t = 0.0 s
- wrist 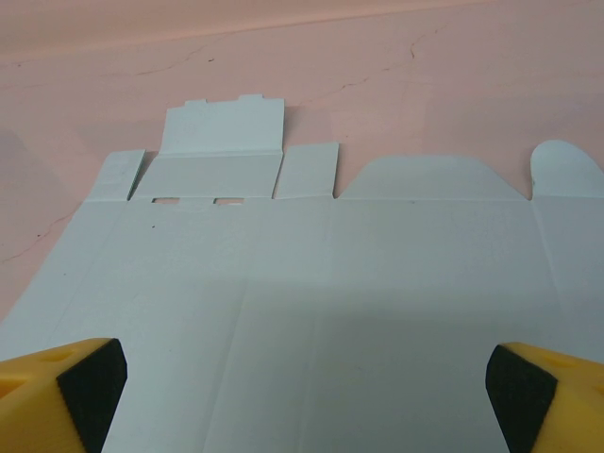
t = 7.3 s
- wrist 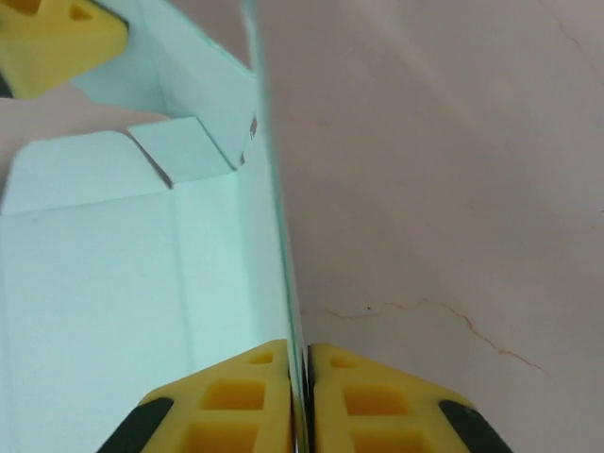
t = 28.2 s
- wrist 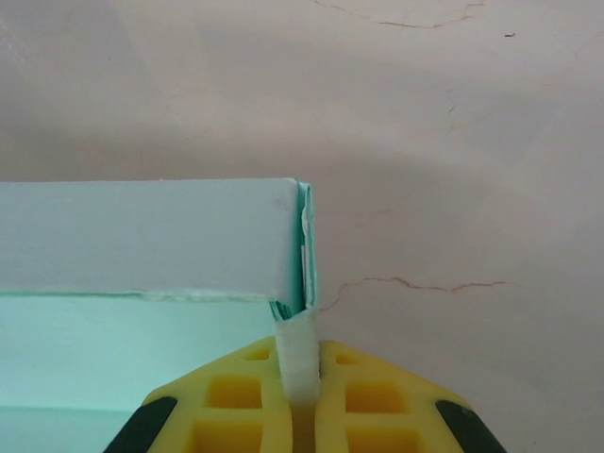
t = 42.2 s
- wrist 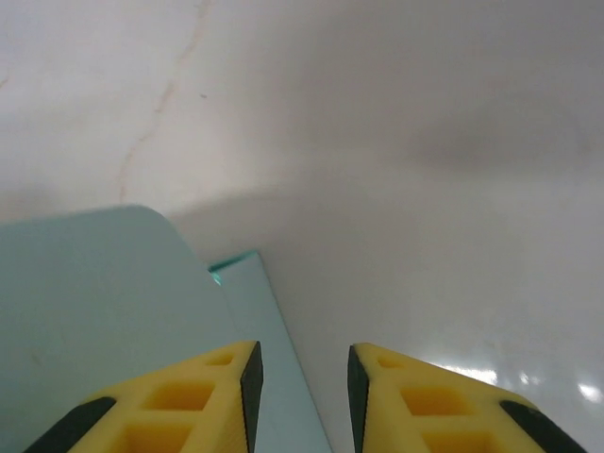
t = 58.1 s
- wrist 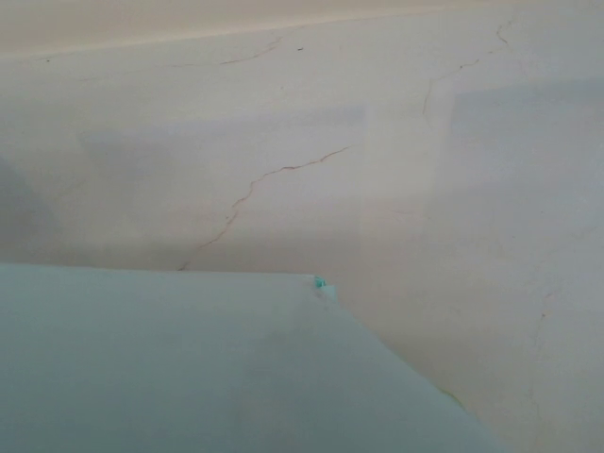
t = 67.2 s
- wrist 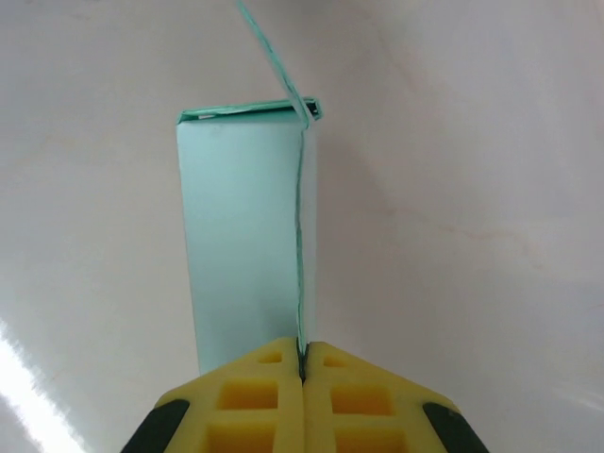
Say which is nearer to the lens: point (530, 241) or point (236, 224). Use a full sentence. The nearer to the camera, of point (530, 241) and point (236, 224), is point (236, 224).
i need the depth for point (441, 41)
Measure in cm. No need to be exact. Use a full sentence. The camera sees point (441, 41) at a depth of 32 centimetres.
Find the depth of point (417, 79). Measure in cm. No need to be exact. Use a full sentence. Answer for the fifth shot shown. Point (417, 79) lies at roughly 31 centimetres from the camera.
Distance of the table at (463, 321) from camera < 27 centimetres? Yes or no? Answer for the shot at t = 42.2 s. Yes.
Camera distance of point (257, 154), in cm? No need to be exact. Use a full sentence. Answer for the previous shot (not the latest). By my estimate, point (257, 154) is 26 centimetres from the camera.
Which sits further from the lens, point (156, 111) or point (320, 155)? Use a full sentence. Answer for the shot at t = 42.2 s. Looking at point (320, 155) and point (156, 111), the one further back is point (156, 111).
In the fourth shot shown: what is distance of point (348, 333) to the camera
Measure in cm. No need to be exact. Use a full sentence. The camera's distance to point (348, 333) comes out to 18 centimetres.
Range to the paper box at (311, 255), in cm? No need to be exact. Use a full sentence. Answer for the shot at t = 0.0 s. The distance between the lens and the paper box at (311, 255) is 20 centimetres.
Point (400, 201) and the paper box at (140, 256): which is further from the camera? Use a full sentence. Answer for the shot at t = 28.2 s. Ranking point (400, 201) and the paper box at (140, 256) by depth, the farther comes out as point (400, 201).
